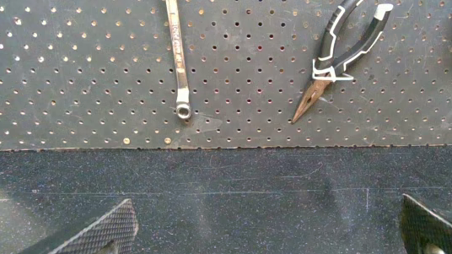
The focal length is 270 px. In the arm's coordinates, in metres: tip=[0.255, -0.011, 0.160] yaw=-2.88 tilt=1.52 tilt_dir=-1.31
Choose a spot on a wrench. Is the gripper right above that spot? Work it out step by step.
Wrench: pixel (174, 35)
Going straight down, the gripper lands: below the picture
Error right in the picture ≈ -0.110 m
Error up in the picture ≈ 0.228 m
Picture right, in the arm's axes = (cos(yaw), sin(yaw)) = (cos(-2.88), sin(-2.88)) = (-0.966, -0.259)
Picture up, in the arm's axes = (-sin(yaw), cos(yaw)) = (0.259, -0.966)
Move = error right × picture right + error up × picture up = -0.110 × (-0.966, -0.259) + 0.228 × (0.259, -0.966) = (0.165, -0.192) m
Goal = tip + move = (0.255, -0.011) + (0.165, -0.192) = (0.420, -0.203) m
Length of the move = √(0.165² + (-0.192)²) = 0.253 m
Lined up (within 0.02 m)? 0.253 ≥ 0.02, so no
